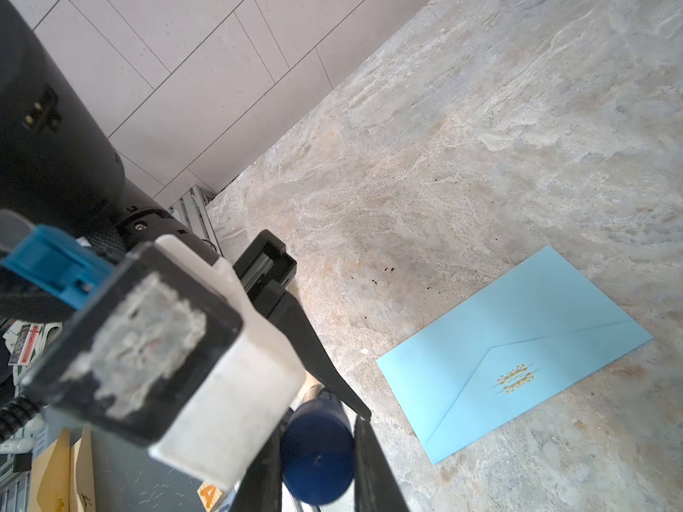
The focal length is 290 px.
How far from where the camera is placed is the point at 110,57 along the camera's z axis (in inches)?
16.94

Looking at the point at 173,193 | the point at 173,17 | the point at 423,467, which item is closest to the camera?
the point at 423,467

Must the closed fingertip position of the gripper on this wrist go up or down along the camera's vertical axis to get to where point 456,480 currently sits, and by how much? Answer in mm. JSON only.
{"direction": "down", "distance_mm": 145}

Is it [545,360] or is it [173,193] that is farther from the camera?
[173,193]

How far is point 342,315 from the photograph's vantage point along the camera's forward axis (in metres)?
0.378

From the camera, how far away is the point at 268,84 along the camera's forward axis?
56.8 centimetres

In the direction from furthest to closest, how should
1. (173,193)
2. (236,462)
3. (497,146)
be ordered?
(173,193) > (497,146) > (236,462)

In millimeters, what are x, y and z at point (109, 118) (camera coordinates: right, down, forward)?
(-391, -216, 469)

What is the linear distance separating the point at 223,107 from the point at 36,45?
0.527 meters

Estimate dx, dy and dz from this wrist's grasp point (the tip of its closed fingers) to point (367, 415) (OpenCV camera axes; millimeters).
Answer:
(22, 27, 66)

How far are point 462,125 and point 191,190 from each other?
530mm

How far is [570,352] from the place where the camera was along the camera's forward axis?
283mm

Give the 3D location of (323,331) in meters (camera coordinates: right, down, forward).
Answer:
(-0.026, 0.097, 0.379)

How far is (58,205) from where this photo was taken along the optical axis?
10.3cm

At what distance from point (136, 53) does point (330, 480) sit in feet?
1.957

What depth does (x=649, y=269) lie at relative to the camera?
290 mm

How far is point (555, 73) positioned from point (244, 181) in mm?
499

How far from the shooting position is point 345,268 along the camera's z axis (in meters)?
0.405

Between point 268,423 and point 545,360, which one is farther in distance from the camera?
point 545,360

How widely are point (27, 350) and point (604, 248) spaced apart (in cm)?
102.8

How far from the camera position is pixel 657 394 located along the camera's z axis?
0.253 meters

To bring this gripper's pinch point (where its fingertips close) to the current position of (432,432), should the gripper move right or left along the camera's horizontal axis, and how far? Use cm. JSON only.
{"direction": "right", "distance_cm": 10.1}

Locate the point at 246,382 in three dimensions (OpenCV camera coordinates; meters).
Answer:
(-0.021, 0.026, 0.060)

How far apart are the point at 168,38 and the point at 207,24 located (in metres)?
0.063

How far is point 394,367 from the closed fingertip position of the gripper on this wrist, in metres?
0.257

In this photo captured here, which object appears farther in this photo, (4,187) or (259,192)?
(259,192)

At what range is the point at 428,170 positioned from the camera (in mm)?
420
